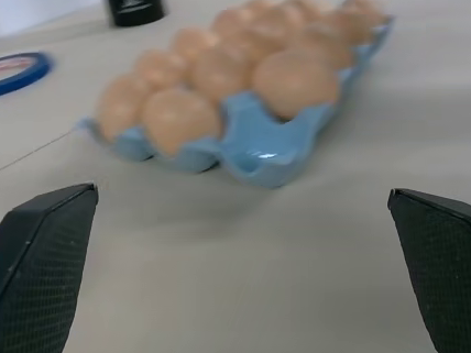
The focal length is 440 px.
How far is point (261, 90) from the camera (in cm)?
25.1
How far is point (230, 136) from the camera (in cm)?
23.0
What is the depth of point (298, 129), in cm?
21.9
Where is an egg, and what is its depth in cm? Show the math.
Location: (178, 117)
Opposite edges: (145, 132), (213, 105)
Size in pixels = √((213 − 145)² + (132 − 105)²) = 73 px
True size ≈ 4.0 cm
Depth = focal length × true size ÷ size in pixels = 440 × 4.0 ÷ 73 = 24.1 cm
